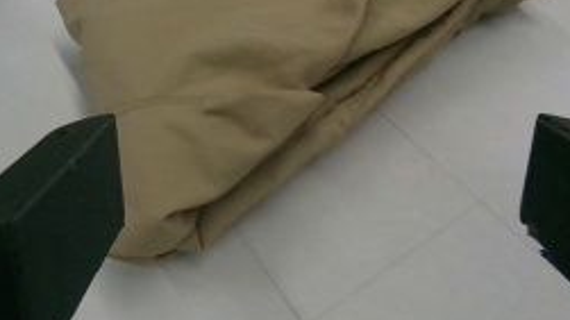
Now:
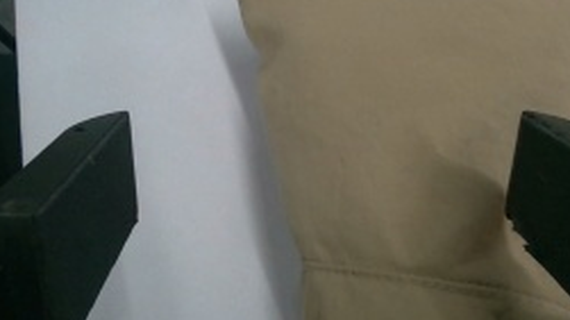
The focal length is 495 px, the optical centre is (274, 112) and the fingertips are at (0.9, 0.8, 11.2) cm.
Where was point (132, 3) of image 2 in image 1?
out of view
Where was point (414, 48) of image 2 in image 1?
[163, 14]
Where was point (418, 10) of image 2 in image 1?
out of view
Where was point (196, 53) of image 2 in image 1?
[43, 63]
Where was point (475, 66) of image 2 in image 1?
[201, 18]
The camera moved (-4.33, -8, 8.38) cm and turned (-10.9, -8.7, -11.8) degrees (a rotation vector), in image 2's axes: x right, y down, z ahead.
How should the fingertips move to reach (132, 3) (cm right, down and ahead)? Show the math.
Match in image 1: out of view, so can't triangulate
Estimated depth ≈ 22.0 cm
Right of the camera = (x - centre x) × depth / focal length = (132 - 274) × 22.0 / 495 = -6.3 cm
Down from the camera = (y - centre y) × depth / focal length = (3 - 112) × 22.0 / 495 = -4.8 cm
Offset = (right, down, depth) - fingertips = (-6.3, -4.8, 22.0) - (0.9, 0.8, 11.2) = (-7.2, -5.6, 10.8) cm
Would the fingertips close on that exact spot? no
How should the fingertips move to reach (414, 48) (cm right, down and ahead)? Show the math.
Match in image 1: (163, 14)
Lens distortion: small
Without the rotation = (163, 14) rotated by (10.9, 8.7, 11.8) degrees = (268, -100)
Shift in y = -100 - 48 = -148 px
Pixels from centre = -100 - 112 = -212 px
Depth = (focal length × move down - pixels from centre × move ahead) / shift = (495 × (-8) - (-212) × 8.38) / (-148) = (-3960 - (-1776.56)) / (-148) = -2183.44 / (-148) = 14.8 cm
Right of the camera = (x - centre x) × depth / focal length = (414 - 274) × 14.8 / 495 = 4.2 cm
Down from the camera = (y - centre y) × depth / focal length = (48 - 112) × 14.8 / 495 = -1.9 cm
Offset = (right, down, depth) - fingertips = (4.2, -1.9, 14.8) - (0.9, 0.8, 11.2) = (3.3, -2.7, 3.6) cm
Would the fingertips close on that exact spot? no
